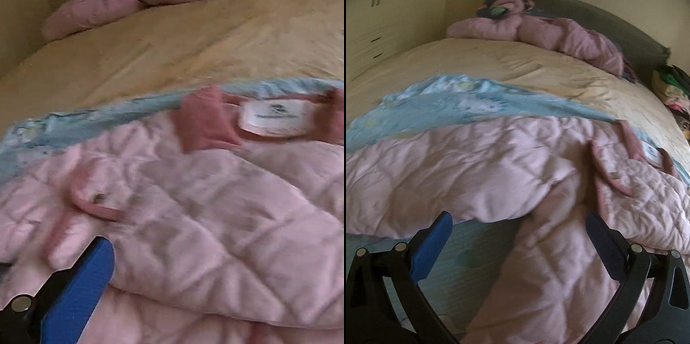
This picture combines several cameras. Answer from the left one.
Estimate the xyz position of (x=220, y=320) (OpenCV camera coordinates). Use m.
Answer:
(0.033, 0.116, 0.209)

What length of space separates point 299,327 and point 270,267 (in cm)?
4.9

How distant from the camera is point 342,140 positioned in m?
0.259

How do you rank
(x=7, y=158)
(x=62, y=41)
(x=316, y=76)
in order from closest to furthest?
1. (x=316, y=76)
2. (x=7, y=158)
3. (x=62, y=41)

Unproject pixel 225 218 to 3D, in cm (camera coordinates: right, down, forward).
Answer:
(4.2, 3.7, 23.0)

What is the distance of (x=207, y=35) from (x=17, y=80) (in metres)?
0.775

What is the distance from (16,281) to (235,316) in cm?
23.1

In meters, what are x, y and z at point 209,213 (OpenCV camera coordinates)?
(0.030, 0.034, 0.240)

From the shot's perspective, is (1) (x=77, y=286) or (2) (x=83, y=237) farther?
(2) (x=83, y=237)

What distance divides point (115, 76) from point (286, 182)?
1.850ft

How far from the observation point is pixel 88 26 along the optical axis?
1.259 m

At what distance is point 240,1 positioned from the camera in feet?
3.040

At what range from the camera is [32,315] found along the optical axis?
74 millimetres

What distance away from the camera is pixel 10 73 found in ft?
3.846

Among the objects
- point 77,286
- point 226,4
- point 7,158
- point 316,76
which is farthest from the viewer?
point 226,4

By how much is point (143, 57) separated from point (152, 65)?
3.37 inches

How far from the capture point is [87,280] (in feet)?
0.328

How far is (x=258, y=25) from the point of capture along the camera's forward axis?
2.242 feet

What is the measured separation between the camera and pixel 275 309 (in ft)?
0.576

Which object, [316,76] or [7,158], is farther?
[7,158]

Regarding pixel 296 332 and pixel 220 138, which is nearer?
pixel 296 332

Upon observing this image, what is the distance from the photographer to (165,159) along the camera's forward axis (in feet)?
1.071

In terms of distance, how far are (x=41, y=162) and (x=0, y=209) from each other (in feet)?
0.325
